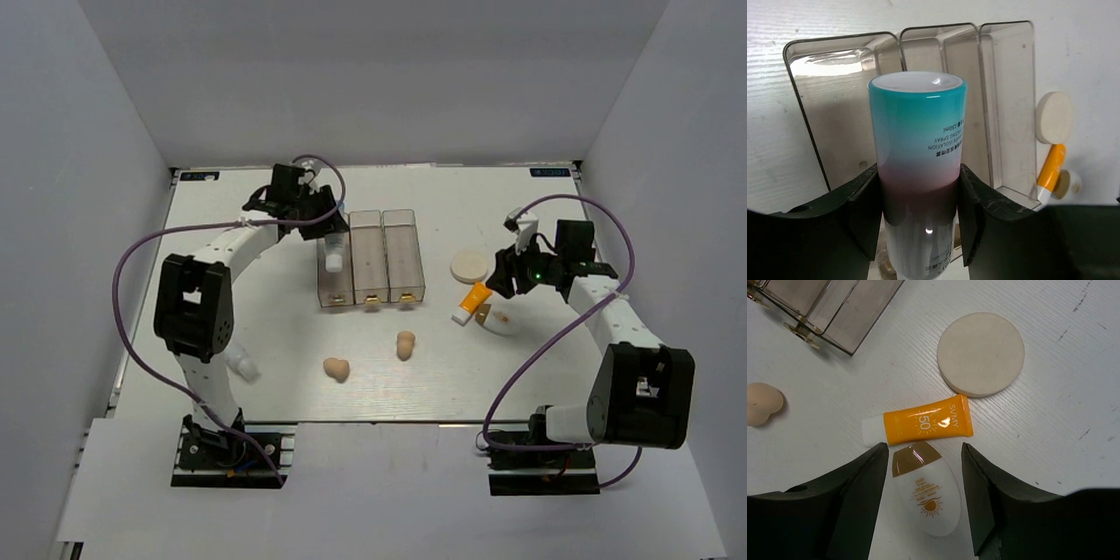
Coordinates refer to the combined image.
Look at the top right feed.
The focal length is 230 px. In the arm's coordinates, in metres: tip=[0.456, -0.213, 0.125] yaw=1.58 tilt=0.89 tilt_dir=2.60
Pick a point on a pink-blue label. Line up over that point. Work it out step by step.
Pink-blue label: at (919, 146)
Spot straight below the gripper: (870, 144)
Gap right in the image ≈ -0.025 m (measured in the arm's xy plane; from this camera angle, the point appears right of the landing spot)
Gap up in the image ≈ 0.023 m
Image right, in the arm's axes = (cos(yaw), sin(yaw)) = (cos(1.58), sin(1.58)) = (-0.009, 1.000)
Image up, in the arm's axes = (-sin(yaw), cos(yaw)) = (-1.000, -0.009)
Move = gap right × image right + gap up × image up = -0.025 × (-0.009, 1.000) + 0.023 × (-1.000, -0.009) = (-0.023, -0.025) m
Goal = tip + move = (0.456, -0.213) + (-0.023, -0.025) = (0.433, -0.238) m
Length of the move = √((-0.023)² + (-0.025)²) = 0.034 m
Lined up before moving (within 0.02 m)? 0.034 ≥ 0.02, so no
